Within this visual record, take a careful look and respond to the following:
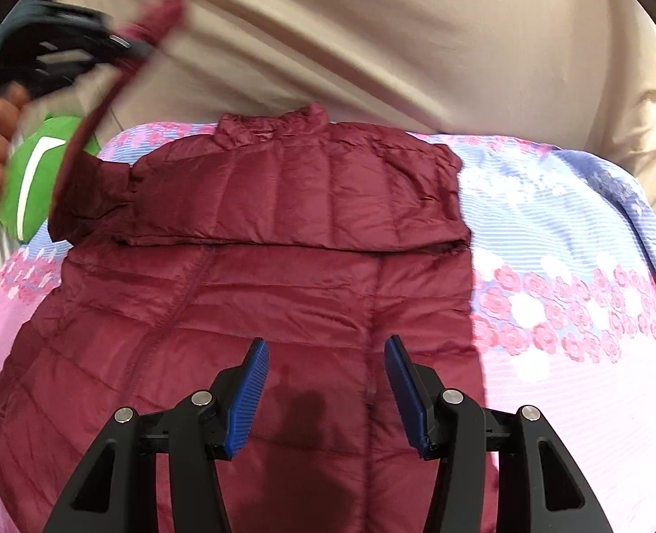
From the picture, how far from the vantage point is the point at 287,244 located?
25.3 centimetres

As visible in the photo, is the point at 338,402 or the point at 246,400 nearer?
the point at 246,400

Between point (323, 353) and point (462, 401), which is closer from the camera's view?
point (462, 401)

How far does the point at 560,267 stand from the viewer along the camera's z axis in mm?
217

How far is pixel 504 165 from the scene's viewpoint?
0.323 m

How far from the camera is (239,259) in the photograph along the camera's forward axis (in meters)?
0.248

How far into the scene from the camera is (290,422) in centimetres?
14.1

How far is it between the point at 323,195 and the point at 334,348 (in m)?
0.158

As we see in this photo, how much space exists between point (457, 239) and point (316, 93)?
0.986 feet

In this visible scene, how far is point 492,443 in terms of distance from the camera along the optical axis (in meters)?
0.059

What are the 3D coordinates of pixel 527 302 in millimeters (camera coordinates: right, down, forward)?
(182, 31, 204)

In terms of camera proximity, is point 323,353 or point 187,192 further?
point 187,192

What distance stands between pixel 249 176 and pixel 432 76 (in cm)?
29.5

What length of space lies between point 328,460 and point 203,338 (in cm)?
12.4

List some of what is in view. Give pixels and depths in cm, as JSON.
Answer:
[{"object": "maroon quilted jacket", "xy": [281, 288], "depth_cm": 21.9}]

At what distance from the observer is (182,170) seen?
14.06 inches

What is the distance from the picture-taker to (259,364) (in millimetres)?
100

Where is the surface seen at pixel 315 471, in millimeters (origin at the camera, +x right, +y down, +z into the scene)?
(-6, 110, 119)
